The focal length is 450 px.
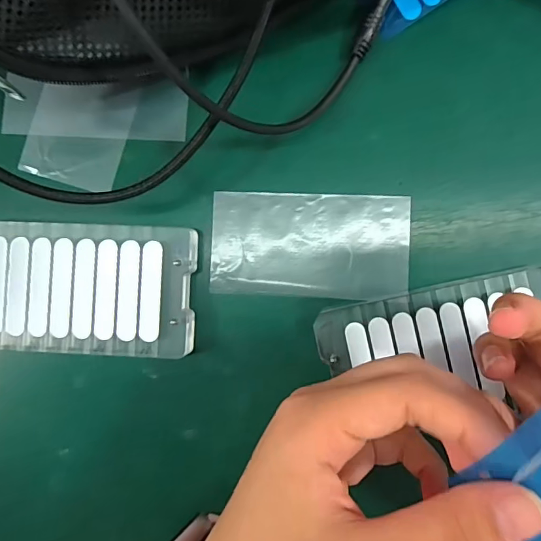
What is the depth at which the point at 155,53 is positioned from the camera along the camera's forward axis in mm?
175

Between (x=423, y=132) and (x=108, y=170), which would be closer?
(x=423, y=132)

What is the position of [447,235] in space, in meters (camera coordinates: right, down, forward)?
(0.094, -0.019, 0.228)

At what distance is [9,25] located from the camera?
0.190 meters

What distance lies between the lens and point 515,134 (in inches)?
8.59

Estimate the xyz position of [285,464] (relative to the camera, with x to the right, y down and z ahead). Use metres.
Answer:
(0.006, 0.062, 0.148)

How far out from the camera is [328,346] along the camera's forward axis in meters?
0.227

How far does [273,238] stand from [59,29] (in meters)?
0.135

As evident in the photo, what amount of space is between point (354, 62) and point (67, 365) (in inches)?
8.74

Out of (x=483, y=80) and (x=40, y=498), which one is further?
(x=40, y=498)

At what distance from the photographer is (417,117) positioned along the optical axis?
0.733 feet

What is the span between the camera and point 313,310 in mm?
239

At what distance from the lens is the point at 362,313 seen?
0.224 meters

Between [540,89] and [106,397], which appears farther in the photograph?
[106,397]

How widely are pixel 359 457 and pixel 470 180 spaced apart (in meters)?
0.146

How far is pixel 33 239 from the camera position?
25.1 centimetres

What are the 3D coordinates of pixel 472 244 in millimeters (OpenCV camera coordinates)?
(106, -14, 226)

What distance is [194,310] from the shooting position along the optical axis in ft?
0.821

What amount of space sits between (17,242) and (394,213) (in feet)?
0.657

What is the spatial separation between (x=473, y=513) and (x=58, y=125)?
26.8 centimetres

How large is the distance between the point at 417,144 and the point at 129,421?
0.697ft
